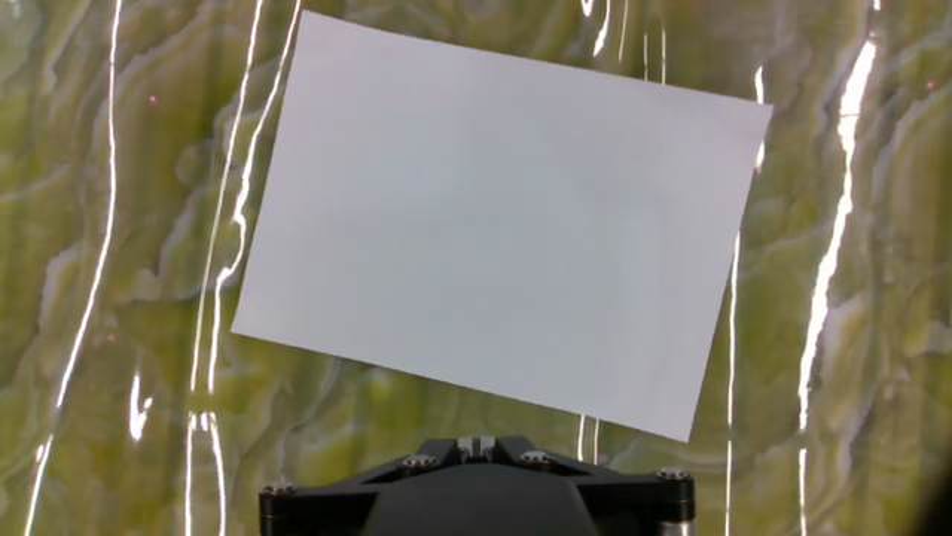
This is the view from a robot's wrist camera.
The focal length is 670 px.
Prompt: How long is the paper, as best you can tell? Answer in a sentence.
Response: The overall length of the paper works out to 302 mm.

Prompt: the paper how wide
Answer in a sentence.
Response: The true width of the paper is 213 mm.

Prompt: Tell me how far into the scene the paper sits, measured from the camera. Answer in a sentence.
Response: The paper lies at roughly 432 mm from the camera.

